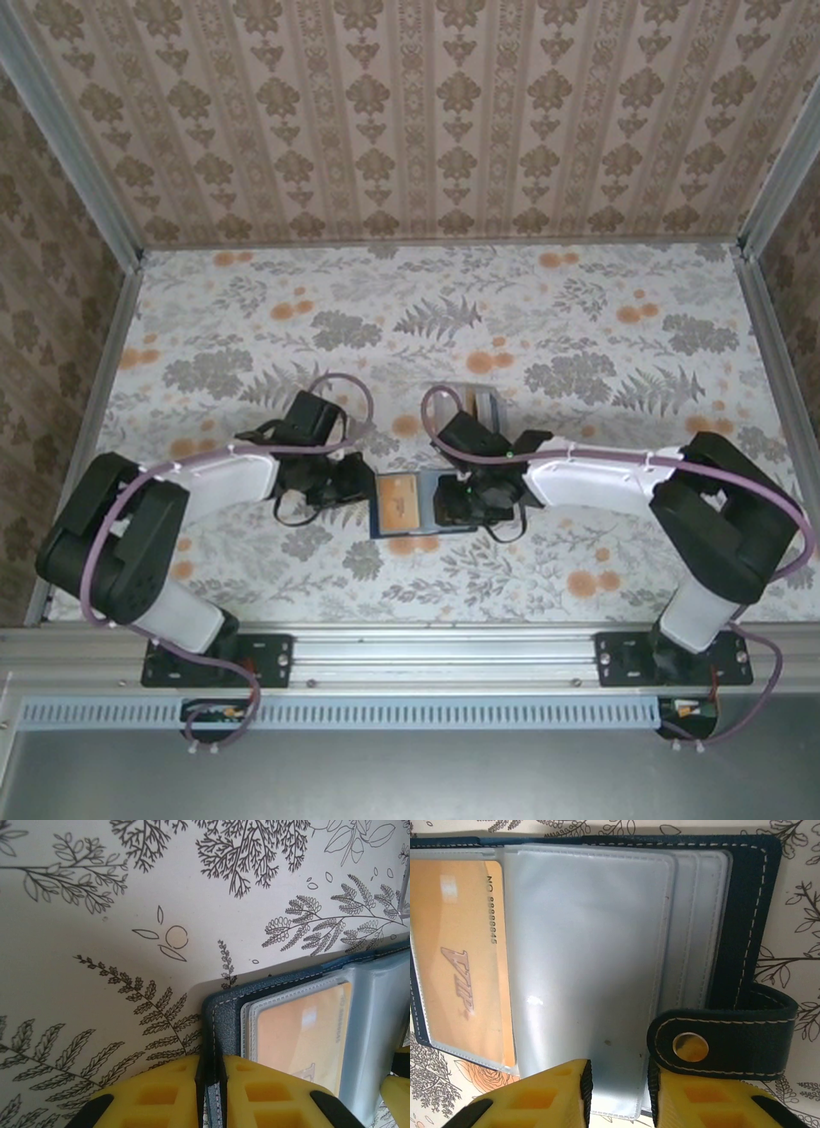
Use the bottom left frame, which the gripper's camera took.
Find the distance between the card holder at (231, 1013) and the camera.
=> 0.089 m
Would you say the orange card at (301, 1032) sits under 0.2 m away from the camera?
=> yes
